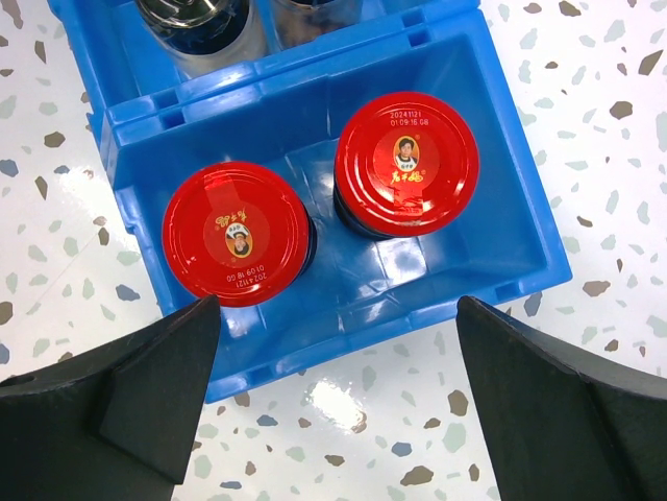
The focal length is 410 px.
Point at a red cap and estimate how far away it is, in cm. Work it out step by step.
Pixel: (406, 157)
Edges: (406, 92), (406, 236)
Span in pixels = 236 - 92 = 144 px
True span ≈ 6.5 cm
Distance = focal length × true span / span in pixels = 410 × 6.5 / 144 = 18.5 cm
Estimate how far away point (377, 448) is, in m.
0.324
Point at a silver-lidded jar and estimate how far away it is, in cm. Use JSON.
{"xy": [210, 36], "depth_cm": 21.5}
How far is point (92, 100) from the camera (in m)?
0.265
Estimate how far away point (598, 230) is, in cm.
32.7
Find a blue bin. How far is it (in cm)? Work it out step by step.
Pixel: (276, 112)
Edges: (281, 52), (379, 340)
Span in pixels = √((379 - 281)² + (340 - 52)²) = 304 px
True span ≈ 15.7 cm
Distance = focal length × true span / span in pixels = 410 × 15.7 / 304 = 21.2 cm
